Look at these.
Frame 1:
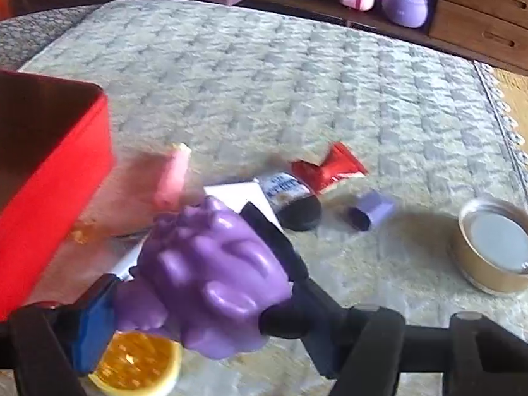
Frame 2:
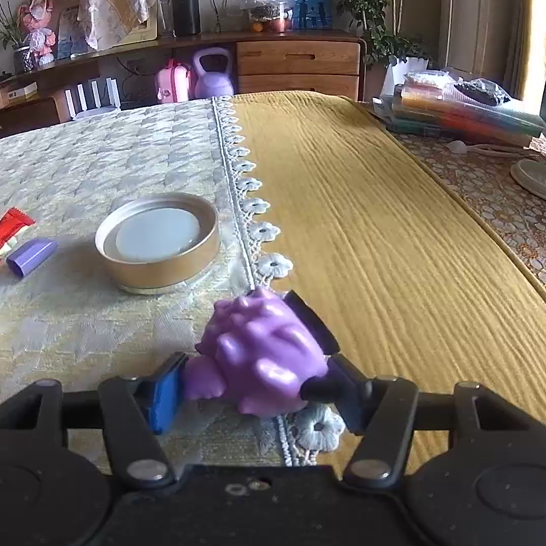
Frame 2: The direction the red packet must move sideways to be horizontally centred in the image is right.
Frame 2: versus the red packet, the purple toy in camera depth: closer
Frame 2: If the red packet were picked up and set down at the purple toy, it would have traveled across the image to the right.
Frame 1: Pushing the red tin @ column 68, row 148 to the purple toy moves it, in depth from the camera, closer
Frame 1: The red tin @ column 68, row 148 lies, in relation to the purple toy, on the left side of it in the image.
